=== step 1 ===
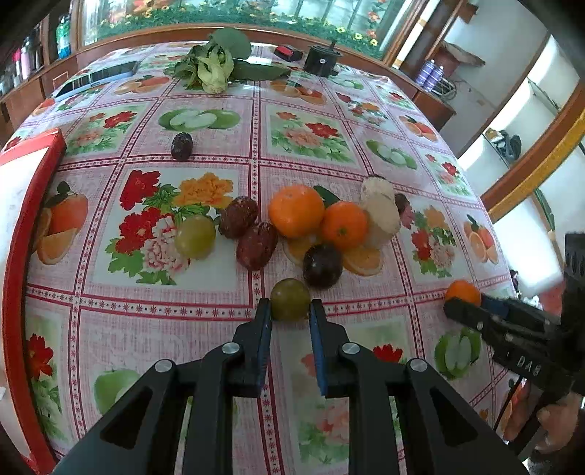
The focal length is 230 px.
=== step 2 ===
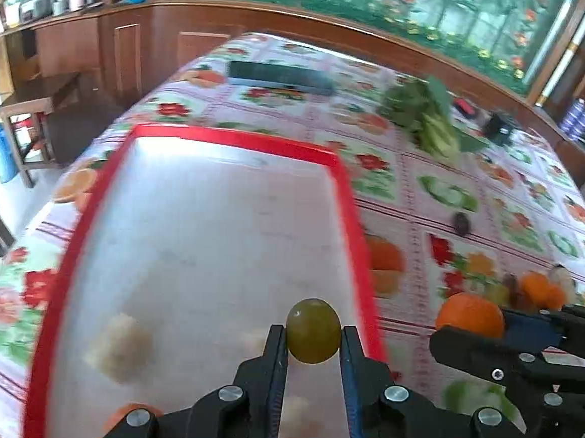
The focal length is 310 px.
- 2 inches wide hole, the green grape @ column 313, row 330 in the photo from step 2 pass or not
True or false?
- true
